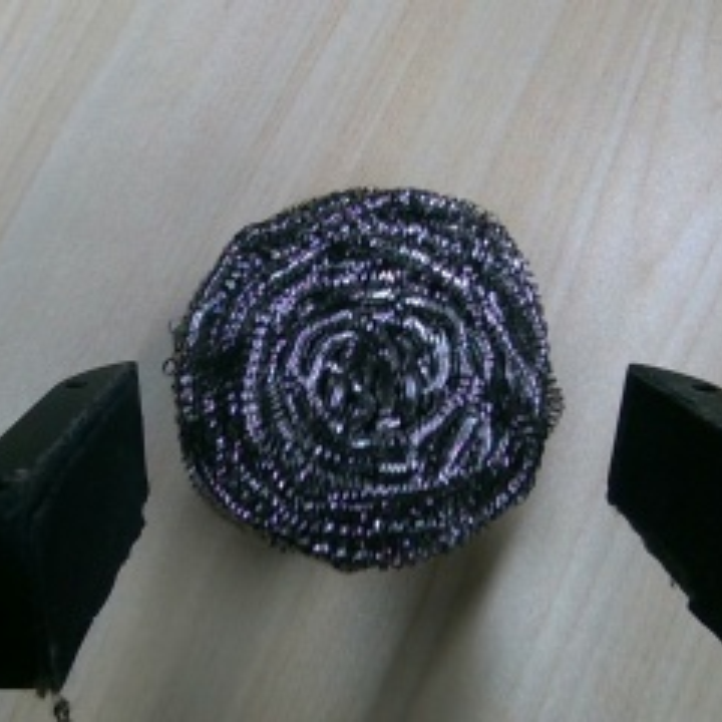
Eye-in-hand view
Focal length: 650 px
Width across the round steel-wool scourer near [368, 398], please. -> 53 mm
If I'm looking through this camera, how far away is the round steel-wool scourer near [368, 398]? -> 87 mm
